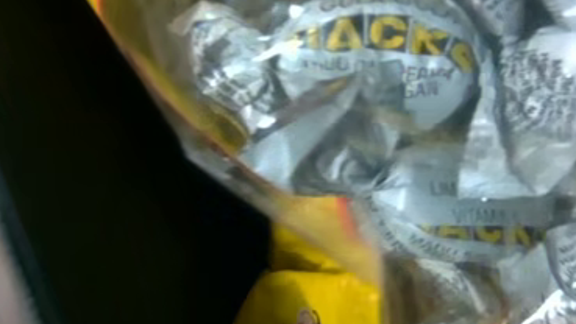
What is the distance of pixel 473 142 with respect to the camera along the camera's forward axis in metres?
0.067

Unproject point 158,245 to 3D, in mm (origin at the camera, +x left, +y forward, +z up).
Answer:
(22, 86, -14)

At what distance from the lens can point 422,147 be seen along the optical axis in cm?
6.8

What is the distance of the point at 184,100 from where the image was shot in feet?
0.232

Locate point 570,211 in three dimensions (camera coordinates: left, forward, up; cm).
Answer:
(-3.8, 6.7, -0.7)

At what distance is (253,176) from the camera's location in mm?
72

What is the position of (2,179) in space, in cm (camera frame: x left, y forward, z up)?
(3.4, 5.9, -0.2)

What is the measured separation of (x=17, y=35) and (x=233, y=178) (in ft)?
0.113

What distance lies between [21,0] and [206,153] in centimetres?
3.3

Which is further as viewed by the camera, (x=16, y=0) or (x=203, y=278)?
(x=203, y=278)

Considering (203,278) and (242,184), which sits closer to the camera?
(242,184)

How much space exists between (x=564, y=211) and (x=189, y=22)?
0.056m

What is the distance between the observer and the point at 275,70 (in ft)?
0.225

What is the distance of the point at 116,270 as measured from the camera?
74mm

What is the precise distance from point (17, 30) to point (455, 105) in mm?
59

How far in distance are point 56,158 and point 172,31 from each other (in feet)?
0.076

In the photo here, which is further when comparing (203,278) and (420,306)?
(203,278)

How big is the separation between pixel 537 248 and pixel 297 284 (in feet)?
0.122

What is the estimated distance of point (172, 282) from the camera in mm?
87

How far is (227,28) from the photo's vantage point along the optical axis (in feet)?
0.227

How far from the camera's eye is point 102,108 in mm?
83
